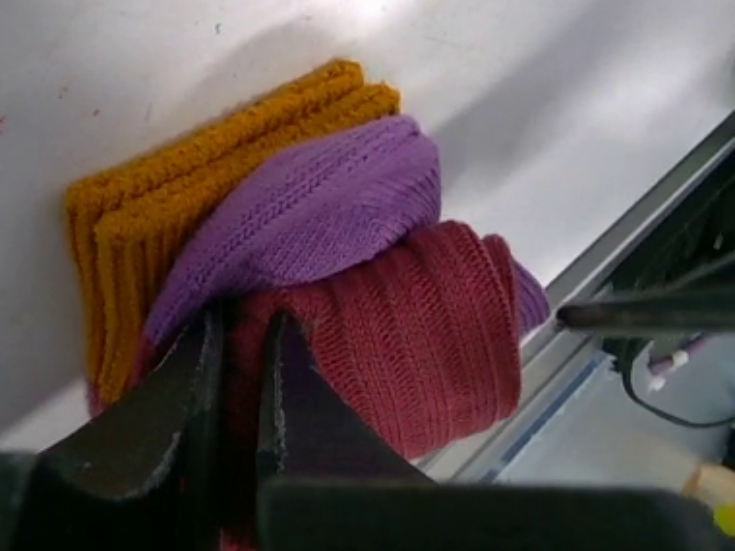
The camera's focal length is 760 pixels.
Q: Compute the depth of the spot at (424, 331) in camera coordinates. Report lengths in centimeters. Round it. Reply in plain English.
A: About 16 cm from the camera.
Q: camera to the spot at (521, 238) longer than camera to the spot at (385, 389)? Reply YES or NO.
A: YES
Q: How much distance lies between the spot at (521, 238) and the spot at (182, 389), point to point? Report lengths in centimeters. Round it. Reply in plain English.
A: Around 20 cm.
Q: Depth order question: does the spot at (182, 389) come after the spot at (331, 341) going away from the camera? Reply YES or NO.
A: NO
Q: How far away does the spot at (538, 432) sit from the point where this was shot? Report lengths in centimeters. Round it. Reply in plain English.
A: It's 35 cm away.
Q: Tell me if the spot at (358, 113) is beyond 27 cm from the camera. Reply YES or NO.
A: NO
